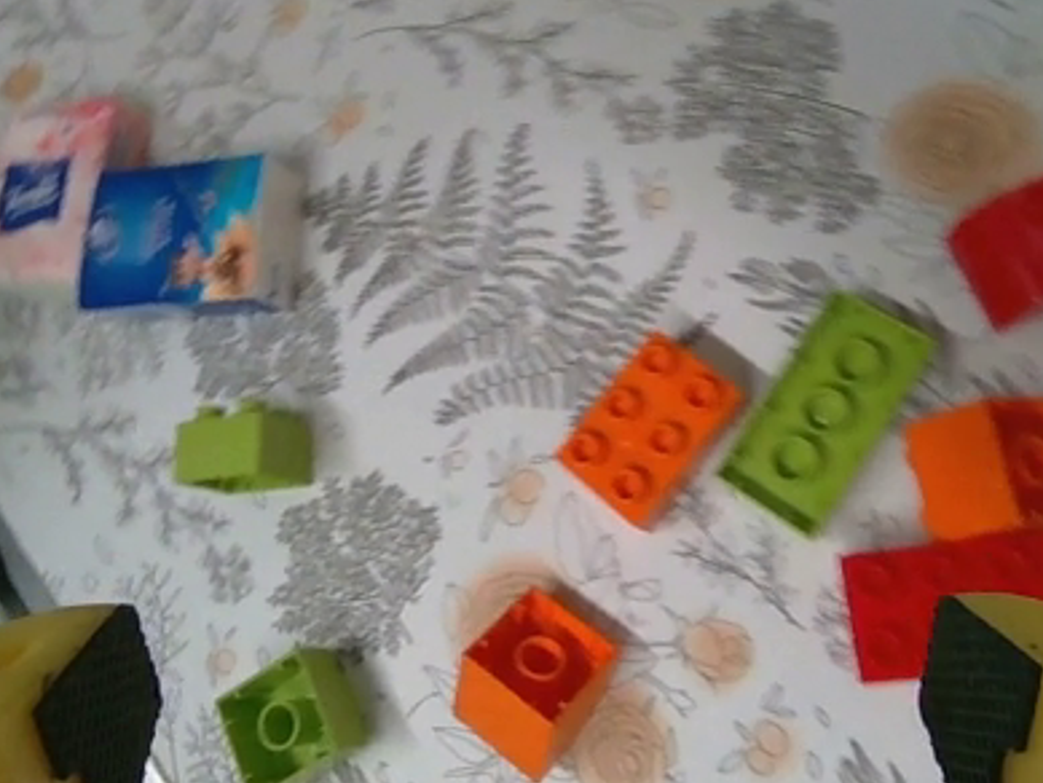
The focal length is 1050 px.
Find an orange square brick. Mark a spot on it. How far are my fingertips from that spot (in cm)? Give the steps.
Where the fingertips would meet: at (541, 650), depth ≈ 9.3 cm
Orange square brick: at (655, 427), depth ≈ 28.9 cm
Forward = object depth - fingertip depth = 28.9 - 9.3 = 19.6 cm
Right of the fingertips ≈ 3.4 cm
Down from the fingertips ≈ 1.3 cm
Total distance = √(forward² + right² + down²) = √(19.6² + 3.4² + 1.3²) = 19.9 cm
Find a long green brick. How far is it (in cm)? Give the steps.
Location: (829, 395)
Edge pixels: (764, 509), (890, 312)
Size in the image = √((890 - 764)² + (509 - 312)²) = 234 px
Real size ≈ 6.4 cm
Depth = focal length · real size / size in the image = 1050 · 6.4 / 234 = 28.7 cm
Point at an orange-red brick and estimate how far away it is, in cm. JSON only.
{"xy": [540, 682], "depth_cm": 27.6}
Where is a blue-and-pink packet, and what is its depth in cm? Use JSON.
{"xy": [146, 231], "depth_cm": 36.7}
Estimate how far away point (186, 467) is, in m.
0.33
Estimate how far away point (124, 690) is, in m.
0.09
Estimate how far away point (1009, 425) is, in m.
0.26
